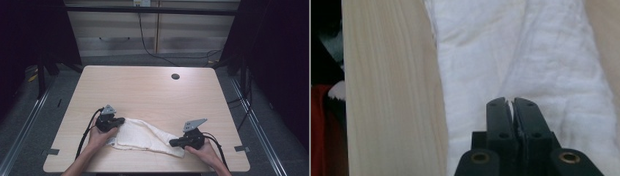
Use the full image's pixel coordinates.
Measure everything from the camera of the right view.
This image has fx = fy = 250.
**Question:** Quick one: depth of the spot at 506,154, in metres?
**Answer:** roughly 0.072 m

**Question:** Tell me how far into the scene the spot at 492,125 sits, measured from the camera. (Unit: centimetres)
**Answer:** roughly 8.0 cm

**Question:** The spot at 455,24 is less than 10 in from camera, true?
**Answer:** yes

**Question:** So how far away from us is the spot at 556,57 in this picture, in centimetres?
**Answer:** roughly 12.0 cm

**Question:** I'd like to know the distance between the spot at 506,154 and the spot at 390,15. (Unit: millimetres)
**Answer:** roughly 208 mm

